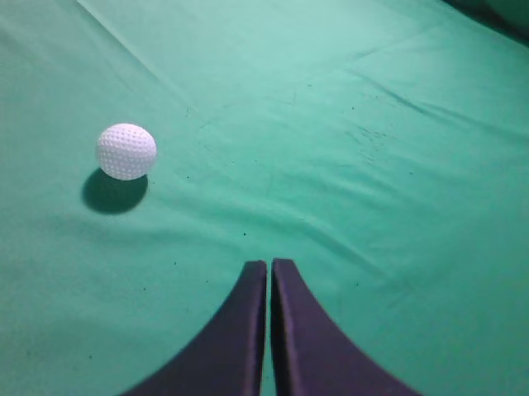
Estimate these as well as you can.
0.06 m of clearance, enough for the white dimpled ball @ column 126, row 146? yes
